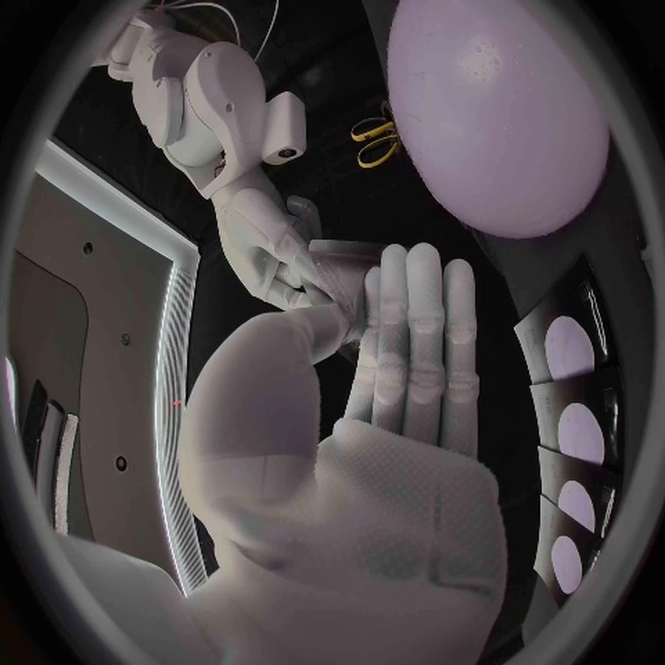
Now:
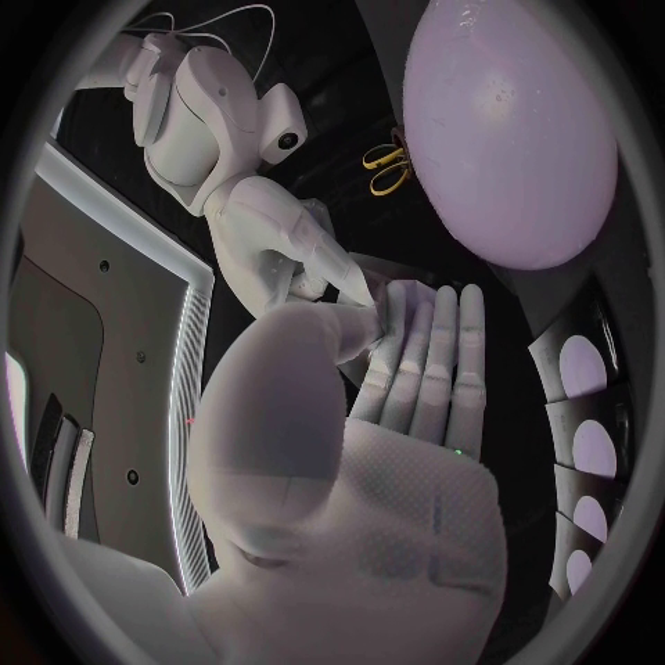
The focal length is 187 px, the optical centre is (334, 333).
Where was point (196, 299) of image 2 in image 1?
[180, 279]
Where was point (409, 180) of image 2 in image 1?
[398, 154]
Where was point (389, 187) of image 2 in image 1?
[378, 160]
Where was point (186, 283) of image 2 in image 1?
[170, 262]
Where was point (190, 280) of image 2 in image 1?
[175, 259]
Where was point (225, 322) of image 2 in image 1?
[210, 301]
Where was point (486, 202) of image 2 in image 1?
[473, 157]
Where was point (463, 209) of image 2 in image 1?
[449, 166]
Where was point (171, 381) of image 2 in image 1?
[156, 363]
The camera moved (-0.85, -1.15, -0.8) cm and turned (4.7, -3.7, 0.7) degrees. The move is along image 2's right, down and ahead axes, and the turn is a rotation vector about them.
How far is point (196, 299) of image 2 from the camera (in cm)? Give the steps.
Match in image 1: (180, 279)
Lens distortion: too large to triangulate
Depth by eye ~ 119.7 cm
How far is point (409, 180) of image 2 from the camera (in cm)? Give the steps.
Match in image 1: (398, 154)
Lens distortion: too large to triangulate
Depth by eye ~ 29.8 cm
